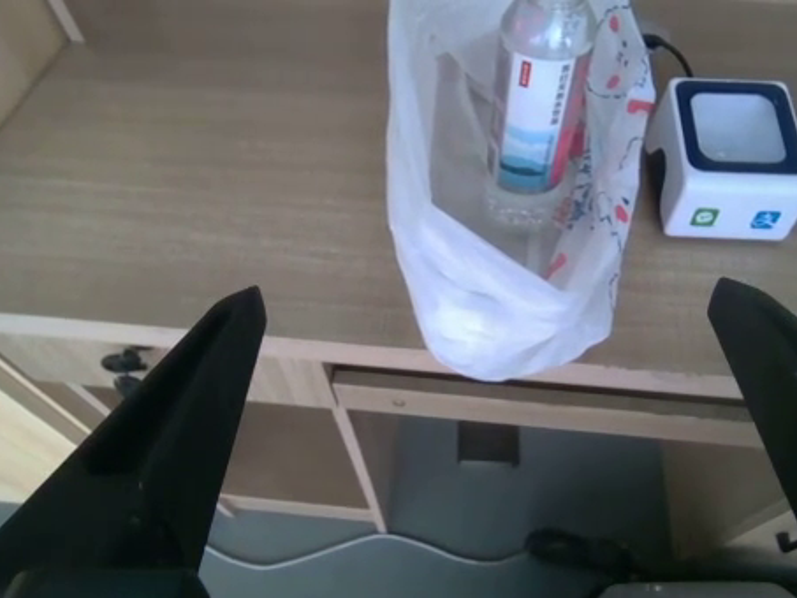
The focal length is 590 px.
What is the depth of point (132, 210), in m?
0.451
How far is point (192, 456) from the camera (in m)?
0.093
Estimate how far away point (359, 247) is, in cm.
43.0
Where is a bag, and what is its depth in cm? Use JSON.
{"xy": [502, 211], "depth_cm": 41.7}
